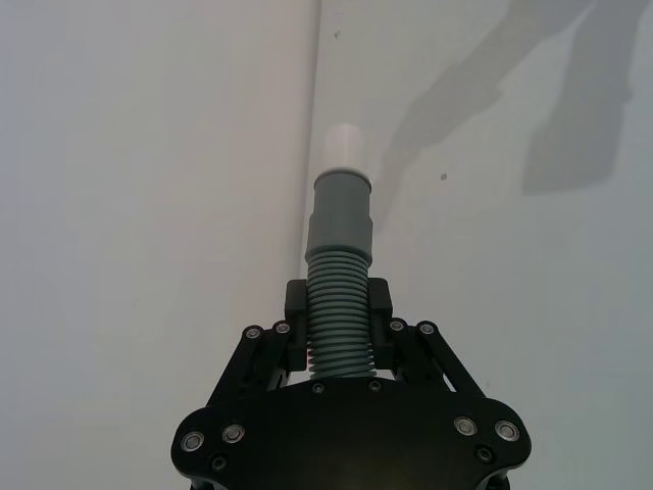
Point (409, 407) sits 9.5 centimetres from the camera.
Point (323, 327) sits 13.8 centimetres from the camera.
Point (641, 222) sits 22.0 centimetres from the camera.
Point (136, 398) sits 34.0 centimetres from the camera.
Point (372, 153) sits 37.0 centimetres from the camera.
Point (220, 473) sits 8.1 centimetres from the camera.
